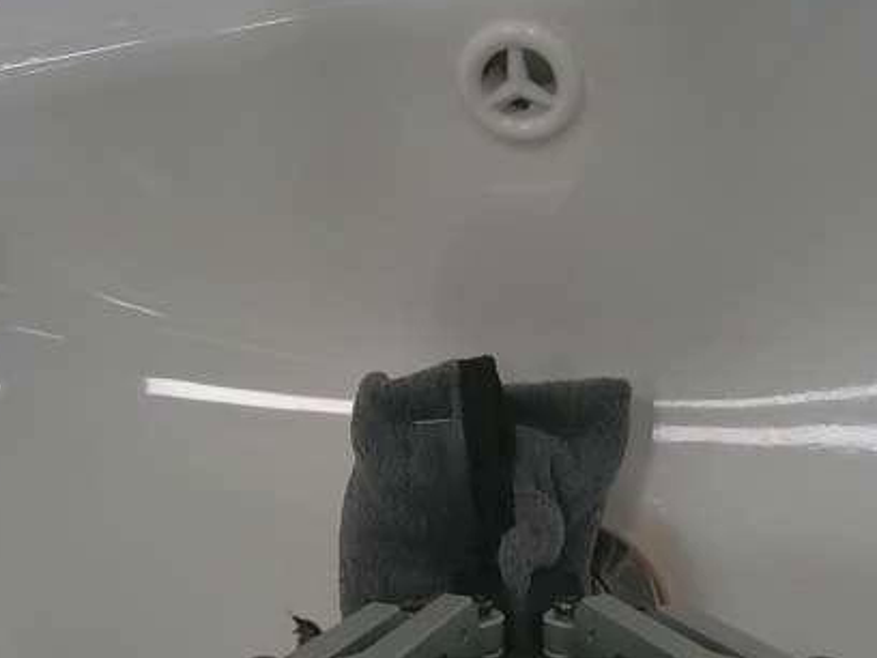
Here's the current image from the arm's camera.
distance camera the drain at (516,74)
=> 19 cm, roughly.
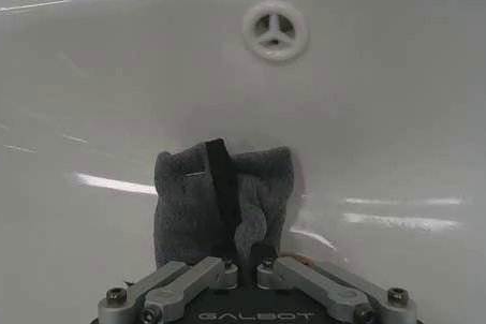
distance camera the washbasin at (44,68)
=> 23 cm, roughly.
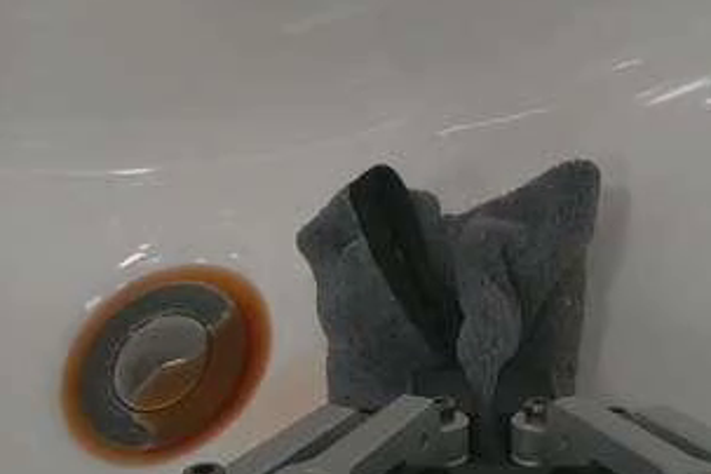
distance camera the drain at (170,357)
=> 29 cm, roughly.
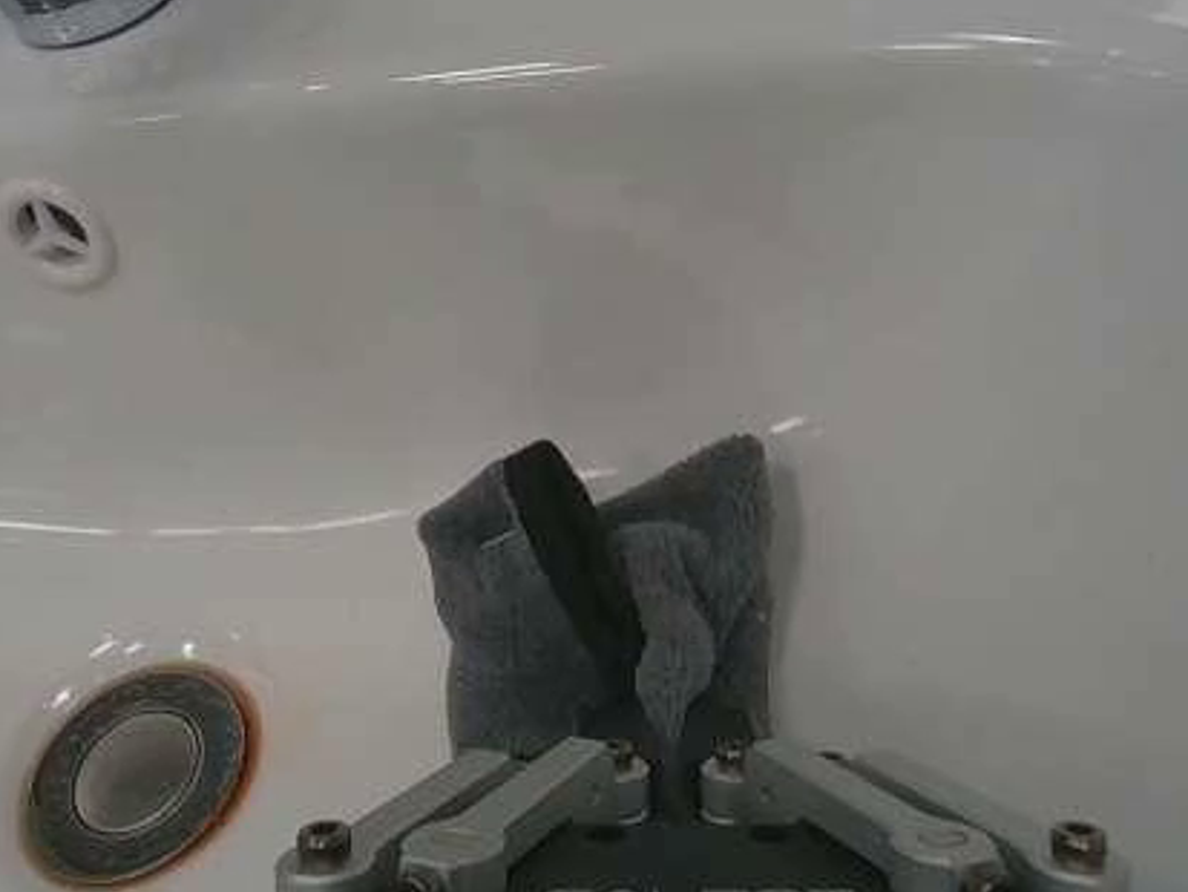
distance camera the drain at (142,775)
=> 28 cm, roughly.
